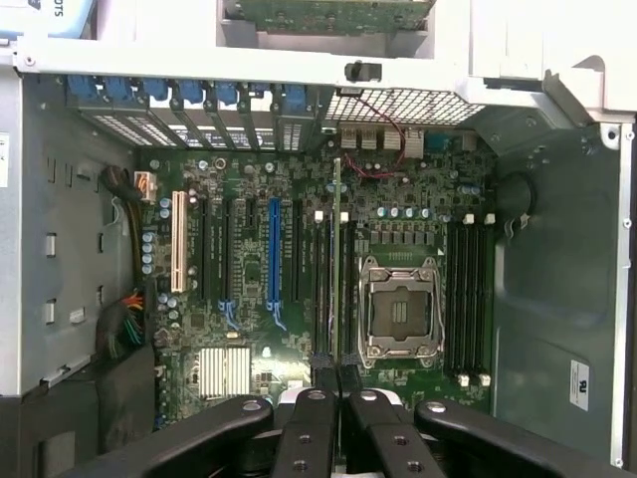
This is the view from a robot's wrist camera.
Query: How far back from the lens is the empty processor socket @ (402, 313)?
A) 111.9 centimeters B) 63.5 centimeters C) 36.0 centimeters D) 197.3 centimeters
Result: C) 36.0 centimeters
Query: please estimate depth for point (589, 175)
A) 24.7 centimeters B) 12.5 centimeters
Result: A) 24.7 centimeters
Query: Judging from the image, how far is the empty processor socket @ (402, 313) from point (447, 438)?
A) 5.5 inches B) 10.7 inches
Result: B) 10.7 inches
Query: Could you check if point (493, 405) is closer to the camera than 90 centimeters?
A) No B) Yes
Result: B) Yes
